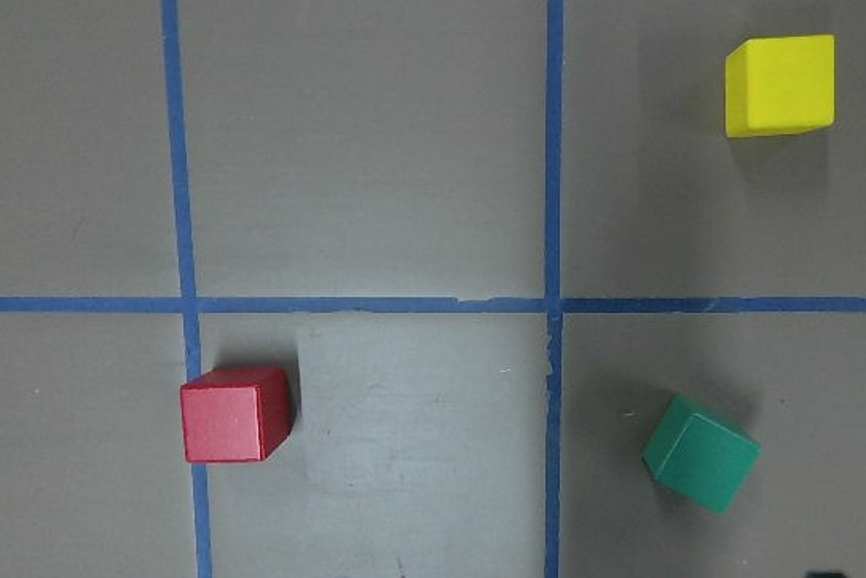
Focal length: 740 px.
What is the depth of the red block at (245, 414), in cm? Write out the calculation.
True size: about 6.8 cm
Edges: (183, 418), (291, 412)
Size in the image = sqrt((291 - 183)^2 + (418 - 412)^2) = 108 px
Distance = focal length * true size / size in the image = 740 * 6.8 / 108 = 46.6 cm
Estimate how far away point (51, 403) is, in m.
0.493
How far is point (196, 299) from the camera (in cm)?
48.3
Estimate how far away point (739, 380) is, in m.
0.492
